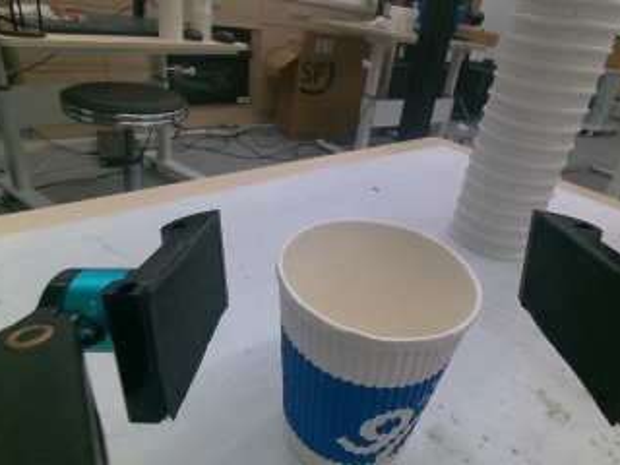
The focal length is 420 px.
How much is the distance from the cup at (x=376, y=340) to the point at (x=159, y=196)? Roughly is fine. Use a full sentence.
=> The cup at (x=376, y=340) and the point at (x=159, y=196) sit about 33cm from each other.
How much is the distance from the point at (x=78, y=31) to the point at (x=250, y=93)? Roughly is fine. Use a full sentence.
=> The point at (x=78, y=31) and the point at (x=250, y=93) sit about 164cm from each other.
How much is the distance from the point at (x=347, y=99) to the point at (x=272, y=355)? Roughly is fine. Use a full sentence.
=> The point at (x=347, y=99) and the point at (x=272, y=355) sit about 271cm from each other.
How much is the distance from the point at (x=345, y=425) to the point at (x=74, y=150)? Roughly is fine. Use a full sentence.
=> The point at (x=345, y=425) and the point at (x=74, y=150) sit about 237cm from each other.
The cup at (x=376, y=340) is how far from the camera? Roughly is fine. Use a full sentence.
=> The cup at (x=376, y=340) appears at a camera distance of 13cm.
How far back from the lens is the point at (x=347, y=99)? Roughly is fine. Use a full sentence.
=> In camera coordinates, the point at (x=347, y=99) has a depth of 277cm.
